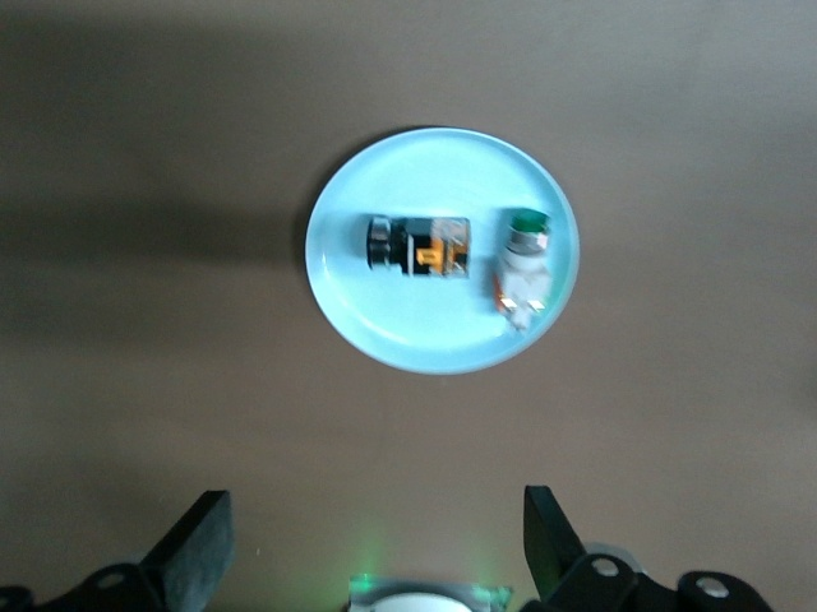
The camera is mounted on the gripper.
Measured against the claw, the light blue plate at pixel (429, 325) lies right.
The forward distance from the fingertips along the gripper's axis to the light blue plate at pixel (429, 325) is 0.22 meters.
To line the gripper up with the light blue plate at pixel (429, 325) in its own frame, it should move 0.02 meters right and 0.03 meters up.
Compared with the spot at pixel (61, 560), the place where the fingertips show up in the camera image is higher.
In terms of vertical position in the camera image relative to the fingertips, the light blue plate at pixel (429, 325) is further up.
